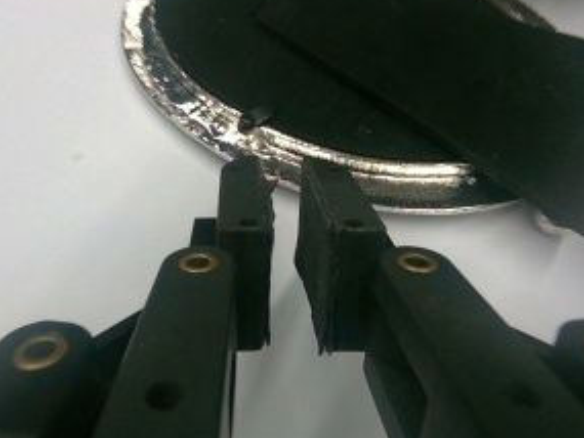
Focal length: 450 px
From the camera, how far is the surface at 441,322?
(a) 2.5 in (b) 5.1 in
Answer:
(a)
From the camera, how far is the surface at 566,140?
(a) 10.2 in (b) 4.8 in (c) 2.2 in
Answer:
(b)
From the camera, how far is the surface at 126,117?
(a) 6.1 in (b) 2.3 in (c) 3.8 in (d) 1.5 in
Answer:
(a)
From the camera, how far is the surface at 476,324?
(a) 1.6 in (b) 2.5 in
Answer:
(b)
From the camera, how far is the surface at 138,301?
(a) 2.9 in (b) 4.8 in (c) 7.9 in (d) 13.0 in
Answer:
(b)
